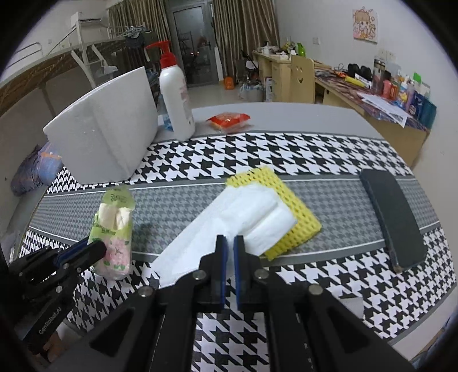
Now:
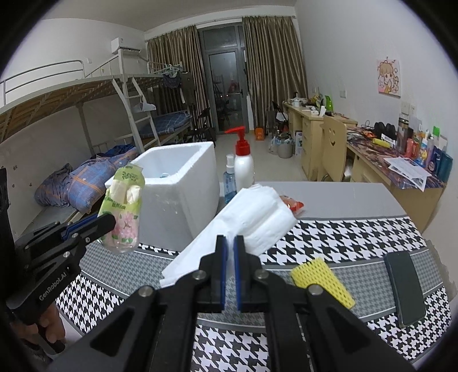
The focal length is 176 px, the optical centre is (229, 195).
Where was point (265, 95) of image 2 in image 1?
[234, 46]
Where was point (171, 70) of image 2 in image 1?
[133, 31]
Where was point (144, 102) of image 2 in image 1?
[105, 65]
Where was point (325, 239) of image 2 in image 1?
[277, 150]
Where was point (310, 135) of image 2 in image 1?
[279, 78]
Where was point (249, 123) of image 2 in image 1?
[218, 74]
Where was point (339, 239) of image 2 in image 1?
[295, 151]
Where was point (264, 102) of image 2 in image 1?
[233, 53]
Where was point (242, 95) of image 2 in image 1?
[210, 47]
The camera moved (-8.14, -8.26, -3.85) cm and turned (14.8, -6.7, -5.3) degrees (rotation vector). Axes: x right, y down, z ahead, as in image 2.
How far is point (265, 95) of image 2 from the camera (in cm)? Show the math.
Match in image 1: (234, 46)
Lens distortion: too large to triangulate
Estimated depth ≈ 312.9 cm
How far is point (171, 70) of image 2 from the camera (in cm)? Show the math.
Match in image 1: (133, 31)
Lens distortion: too large to triangulate
Estimated depth ≈ 233.3 cm
